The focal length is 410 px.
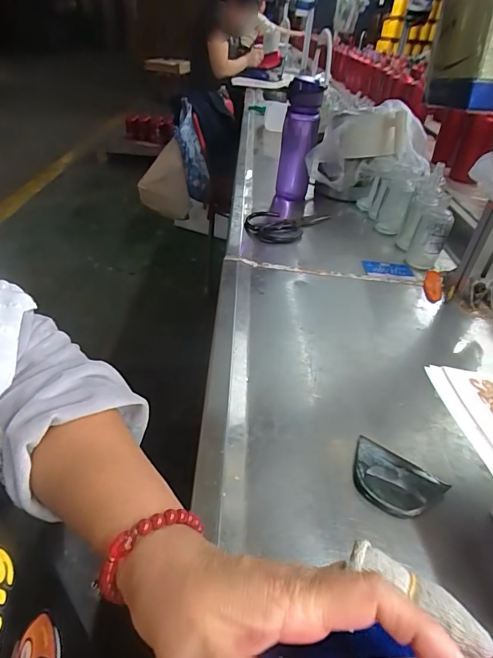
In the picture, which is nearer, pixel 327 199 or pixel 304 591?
pixel 304 591

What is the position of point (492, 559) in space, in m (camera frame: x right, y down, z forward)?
(0.198, 0.185, 0.331)

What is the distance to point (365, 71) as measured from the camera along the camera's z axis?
202.3 centimetres

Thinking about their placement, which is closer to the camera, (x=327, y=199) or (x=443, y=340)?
(x=443, y=340)

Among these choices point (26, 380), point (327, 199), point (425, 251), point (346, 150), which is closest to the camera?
point (26, 380)

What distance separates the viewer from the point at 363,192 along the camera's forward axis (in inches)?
36.29

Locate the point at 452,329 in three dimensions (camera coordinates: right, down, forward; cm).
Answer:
(32.6, 0.1, 65.0)

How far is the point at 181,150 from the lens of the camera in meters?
1.397

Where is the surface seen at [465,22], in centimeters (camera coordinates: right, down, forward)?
(24.2, -33.9, 45.5)

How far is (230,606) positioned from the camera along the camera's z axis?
0.172m

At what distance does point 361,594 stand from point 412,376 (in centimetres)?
59.1

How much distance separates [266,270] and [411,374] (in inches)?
12.25

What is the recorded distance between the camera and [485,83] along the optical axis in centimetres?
45.5

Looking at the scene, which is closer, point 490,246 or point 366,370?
point 490,246

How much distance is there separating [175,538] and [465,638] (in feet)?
0.445

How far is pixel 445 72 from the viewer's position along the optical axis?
0.490m

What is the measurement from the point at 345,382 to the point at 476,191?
0.708 metres

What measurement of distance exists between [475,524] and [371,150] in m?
0.740

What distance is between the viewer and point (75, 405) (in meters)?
0.264

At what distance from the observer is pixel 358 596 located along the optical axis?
6.73 inches

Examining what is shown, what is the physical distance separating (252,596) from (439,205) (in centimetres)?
68.5

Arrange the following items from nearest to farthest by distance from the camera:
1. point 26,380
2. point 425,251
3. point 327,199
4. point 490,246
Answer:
point 26,380 < point 490,246 < point 425,251 < point 327,199

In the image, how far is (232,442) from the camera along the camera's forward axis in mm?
372
